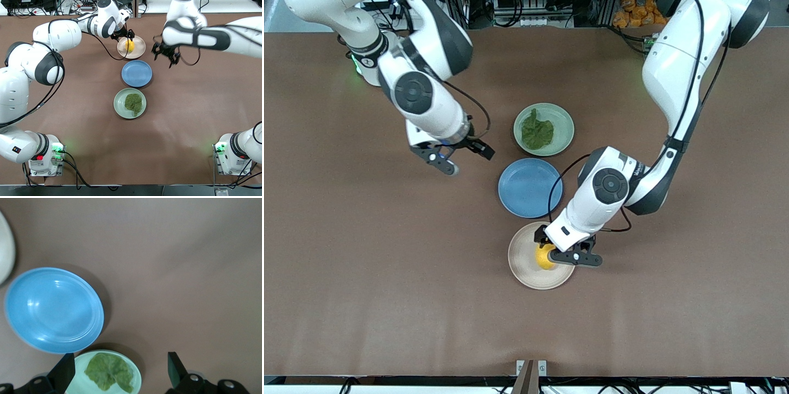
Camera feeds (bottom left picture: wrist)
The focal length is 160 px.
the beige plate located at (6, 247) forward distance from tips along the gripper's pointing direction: 14.4 centimeters
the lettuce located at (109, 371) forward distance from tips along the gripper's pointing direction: 20.9 centimeters
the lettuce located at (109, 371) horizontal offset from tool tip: left: 4.2 centimeters
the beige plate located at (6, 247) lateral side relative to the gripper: left
